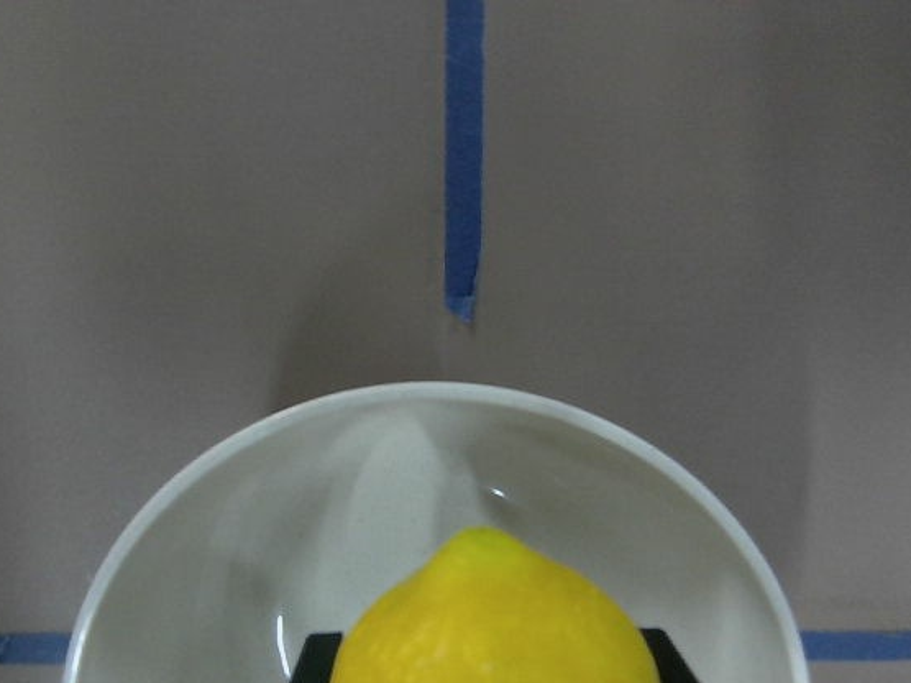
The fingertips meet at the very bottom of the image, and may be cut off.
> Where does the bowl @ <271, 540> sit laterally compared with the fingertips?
Approximately 5.5 cm left.
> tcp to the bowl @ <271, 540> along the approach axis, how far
Approximately 5.1 cm.
